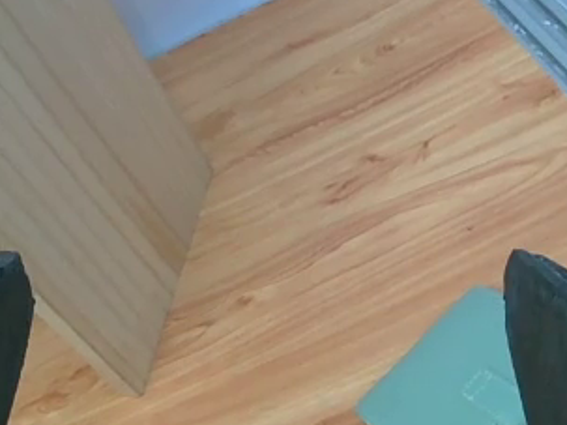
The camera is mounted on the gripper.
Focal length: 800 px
greater camera distance (the point at (373, 17), the point at (42, 304))	point at (373, 17)
farther from lens, the point at (128, 266) or the point at (315, 72)	point at (315, 72)
lens-to-point at (208, 236) distance (centimetres)	60.0
measured depth of the point at (420, 4) (centimetres)	68.6
distance between the point at (444, 358) and the point at (42, 304) (centimetres)	22.5
depth to the point at (444, 358) (centimetres)	44.6
